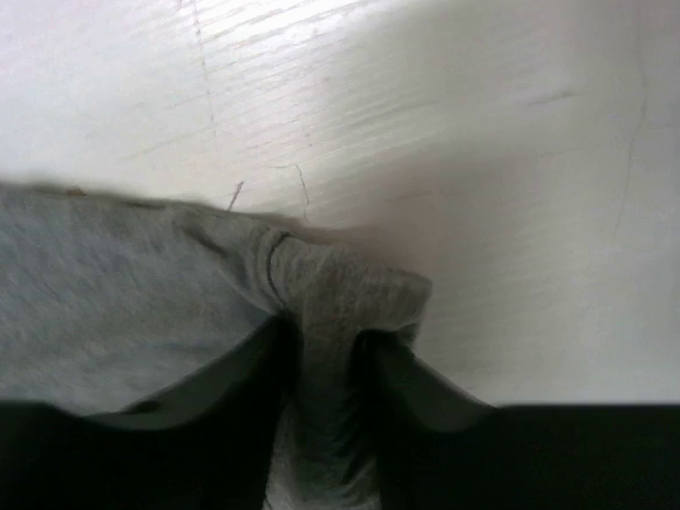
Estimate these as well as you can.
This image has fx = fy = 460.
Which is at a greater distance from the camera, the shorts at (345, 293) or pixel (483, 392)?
pixel (483, 392)

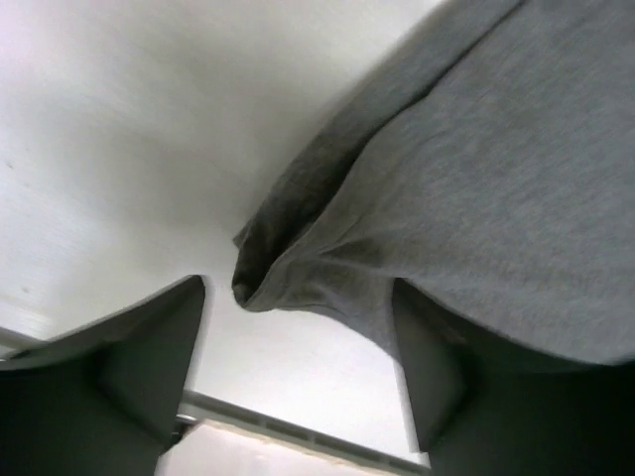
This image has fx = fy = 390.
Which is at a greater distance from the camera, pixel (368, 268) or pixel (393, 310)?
pixel (368, 268)

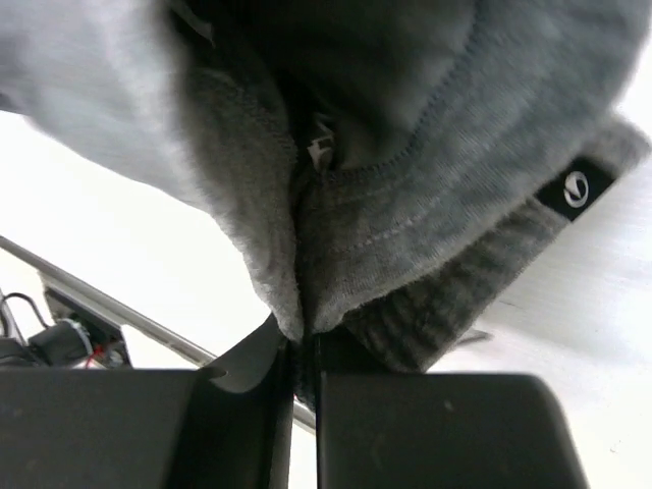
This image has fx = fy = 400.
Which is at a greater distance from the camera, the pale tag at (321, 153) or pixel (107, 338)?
pixel (107, 338)

